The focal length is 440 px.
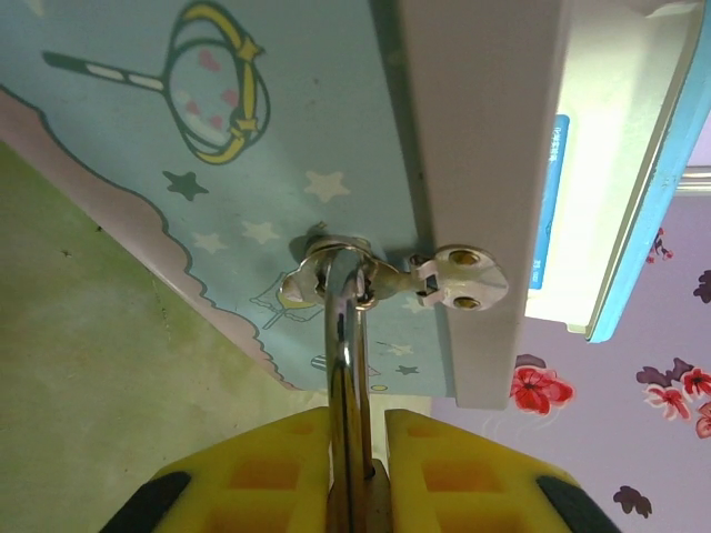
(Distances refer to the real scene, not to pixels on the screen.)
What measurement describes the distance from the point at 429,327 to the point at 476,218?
1.56 inches

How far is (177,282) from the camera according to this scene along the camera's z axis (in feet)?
0.305

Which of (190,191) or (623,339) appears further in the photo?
(623,339)

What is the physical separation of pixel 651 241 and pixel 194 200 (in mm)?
327

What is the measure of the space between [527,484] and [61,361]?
0.281 feet

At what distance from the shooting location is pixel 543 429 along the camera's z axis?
0.615m

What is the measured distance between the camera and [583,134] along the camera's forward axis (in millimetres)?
270

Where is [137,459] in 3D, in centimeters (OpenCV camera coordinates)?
(-5.2, 4.6, 10.4)

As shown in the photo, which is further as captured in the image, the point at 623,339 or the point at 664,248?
the point at 664,248

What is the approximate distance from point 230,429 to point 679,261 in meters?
0.764

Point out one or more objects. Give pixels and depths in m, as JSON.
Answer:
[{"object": "shackle", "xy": [347, 333], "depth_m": 0.072}]

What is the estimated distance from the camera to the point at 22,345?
77 mm

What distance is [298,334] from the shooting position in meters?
0.111

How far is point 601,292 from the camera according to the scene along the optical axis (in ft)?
1.182

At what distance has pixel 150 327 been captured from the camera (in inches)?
4.18

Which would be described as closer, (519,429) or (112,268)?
(112,268)

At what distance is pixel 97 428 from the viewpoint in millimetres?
93

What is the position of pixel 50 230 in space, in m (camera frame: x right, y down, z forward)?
(-0.057, -0.007, 0.081)
